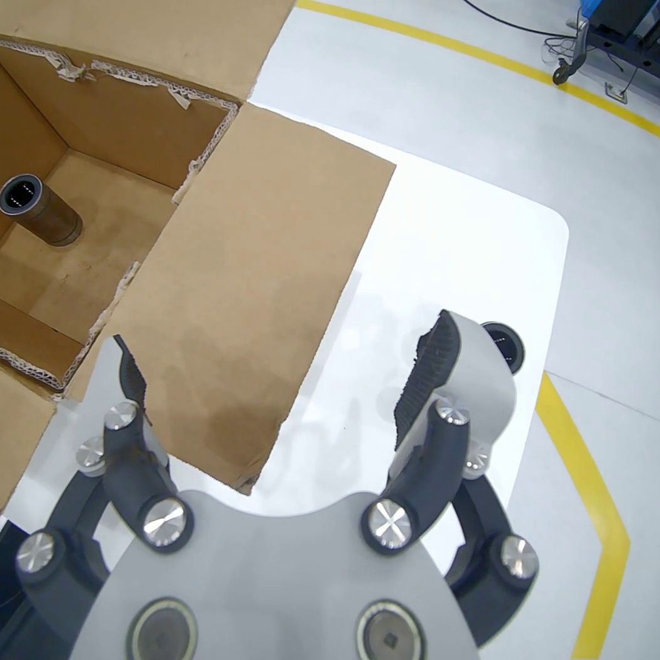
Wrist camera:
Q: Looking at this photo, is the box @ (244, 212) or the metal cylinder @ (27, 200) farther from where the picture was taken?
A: The metal cylinder
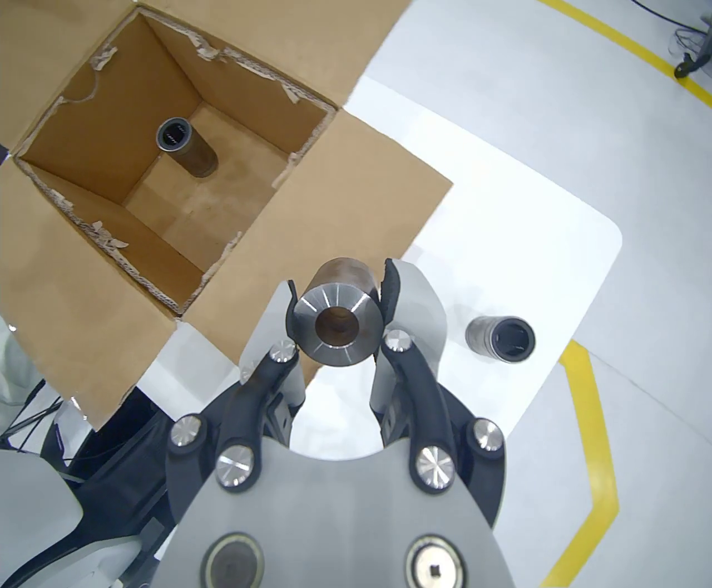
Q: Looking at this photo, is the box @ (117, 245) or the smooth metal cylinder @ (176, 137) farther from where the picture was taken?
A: The smooth metal cylinder
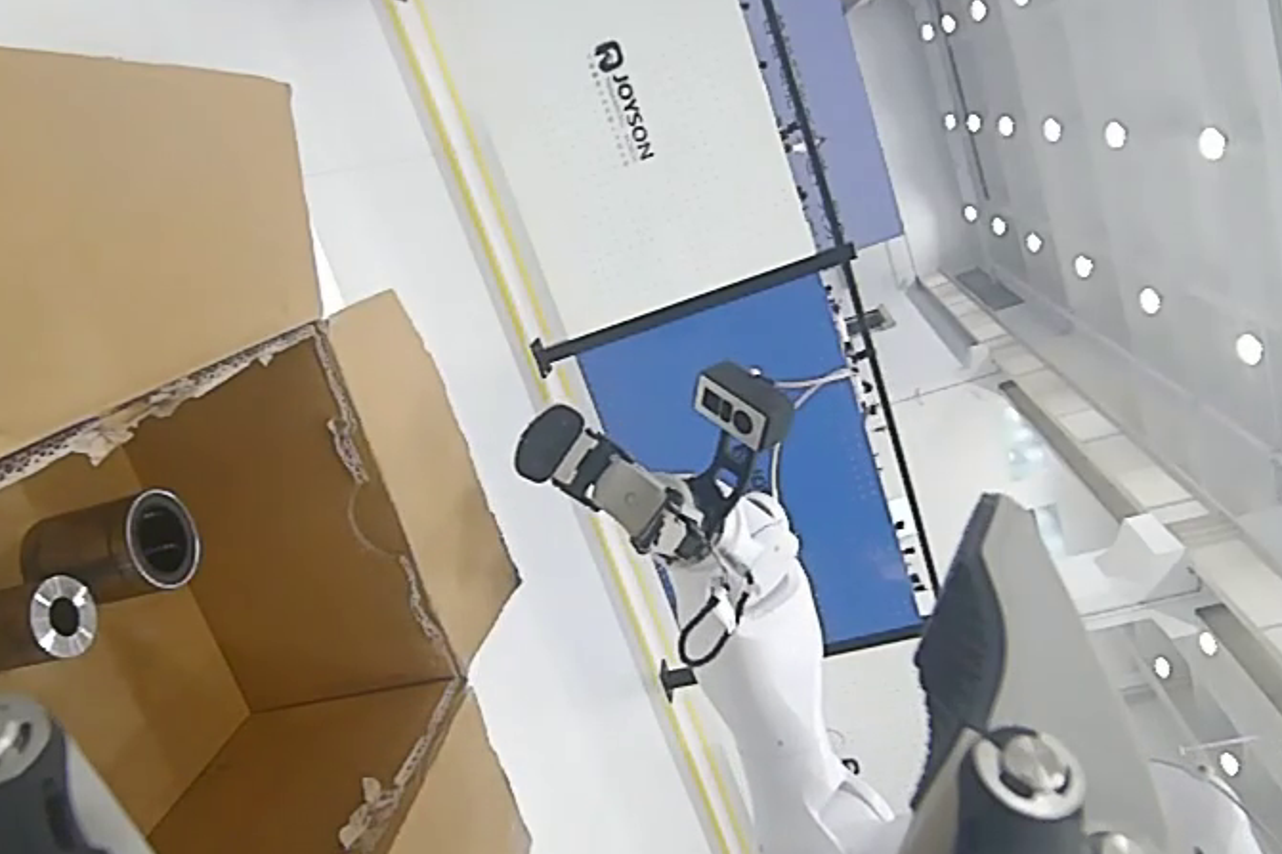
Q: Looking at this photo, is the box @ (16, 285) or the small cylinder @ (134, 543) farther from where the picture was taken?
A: The small cylinder
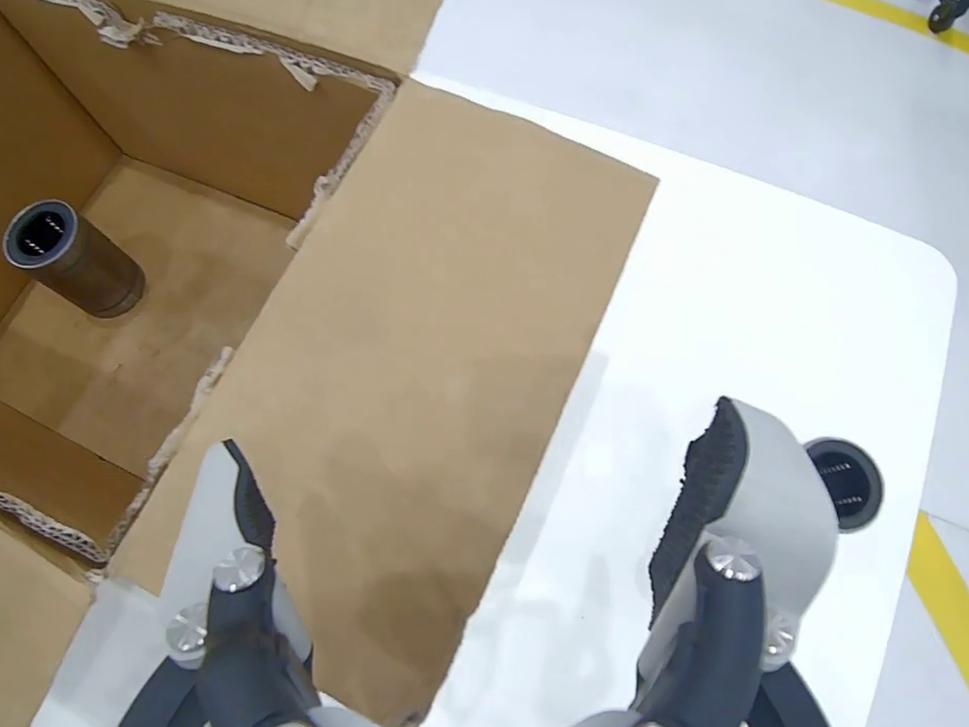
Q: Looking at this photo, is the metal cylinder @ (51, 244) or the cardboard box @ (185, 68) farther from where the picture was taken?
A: The metal cylinder
